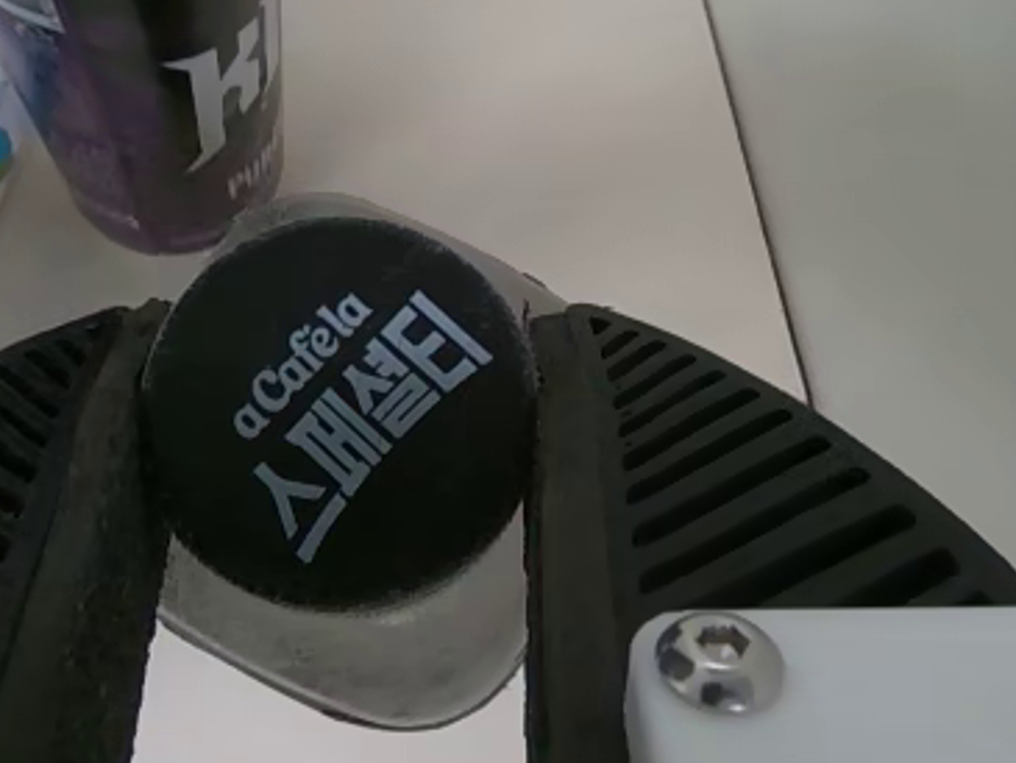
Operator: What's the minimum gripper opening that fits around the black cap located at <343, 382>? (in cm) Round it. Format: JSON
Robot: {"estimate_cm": 4}
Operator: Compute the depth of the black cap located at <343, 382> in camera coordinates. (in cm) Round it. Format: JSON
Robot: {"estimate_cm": 10}
